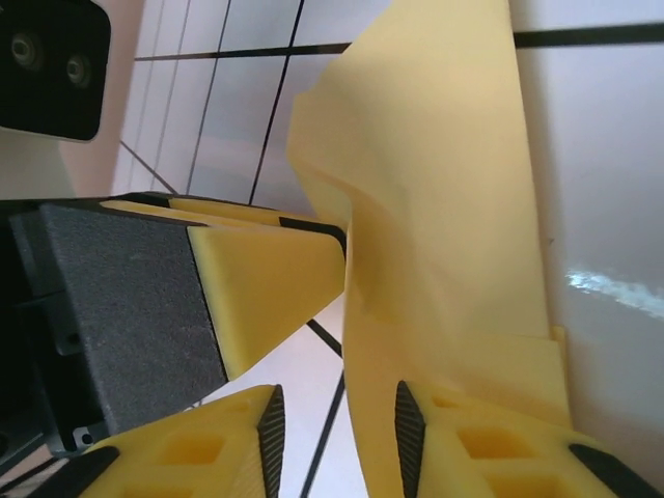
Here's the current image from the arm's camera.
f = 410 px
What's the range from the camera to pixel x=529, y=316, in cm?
9.0 centimeters.
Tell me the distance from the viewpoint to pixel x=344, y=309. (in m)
0.127 meters.
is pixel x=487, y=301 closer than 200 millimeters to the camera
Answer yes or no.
Yes.
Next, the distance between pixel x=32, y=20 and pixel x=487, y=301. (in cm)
13.5 centimeters.
